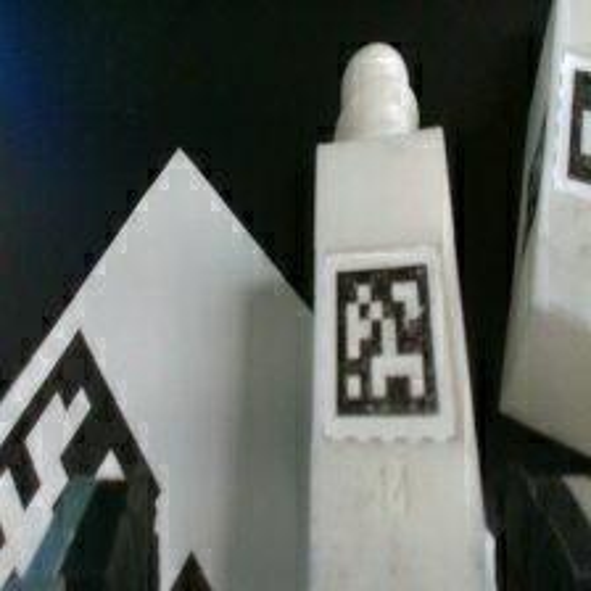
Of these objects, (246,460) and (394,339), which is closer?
(394,339)

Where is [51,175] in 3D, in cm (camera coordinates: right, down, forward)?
(-9.9, -2.6, 16.7)

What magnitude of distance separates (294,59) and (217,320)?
0.226 ft

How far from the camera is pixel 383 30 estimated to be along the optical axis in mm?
160

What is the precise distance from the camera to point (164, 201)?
0.152 meters

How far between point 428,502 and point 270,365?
59mm

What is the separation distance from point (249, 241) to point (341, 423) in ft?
0.221

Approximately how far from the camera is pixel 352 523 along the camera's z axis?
7.5 cm

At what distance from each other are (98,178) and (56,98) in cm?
4.2

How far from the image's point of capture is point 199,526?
4.40 inches

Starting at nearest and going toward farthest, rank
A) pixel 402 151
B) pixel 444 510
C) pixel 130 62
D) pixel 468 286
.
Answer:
pixel 444 510 < pixel 402 151 < pixel 468 286 < pixel 130 62

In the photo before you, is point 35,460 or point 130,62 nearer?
point 35,460

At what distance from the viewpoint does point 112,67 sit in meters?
0.183

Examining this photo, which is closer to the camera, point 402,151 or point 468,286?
point 402,151

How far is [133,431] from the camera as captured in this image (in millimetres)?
124

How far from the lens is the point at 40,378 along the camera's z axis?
0.448 ft

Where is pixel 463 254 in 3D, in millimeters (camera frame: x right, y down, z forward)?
(48, -6, 124)

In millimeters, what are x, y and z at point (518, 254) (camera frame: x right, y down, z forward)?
(59, -6, 113)

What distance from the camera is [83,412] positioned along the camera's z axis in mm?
129

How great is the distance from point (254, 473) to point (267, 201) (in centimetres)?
5.4

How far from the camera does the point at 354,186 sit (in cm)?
9.9

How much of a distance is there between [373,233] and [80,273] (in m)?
0.108

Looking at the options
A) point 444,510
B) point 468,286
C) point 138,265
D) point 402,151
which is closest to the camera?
point 444,510
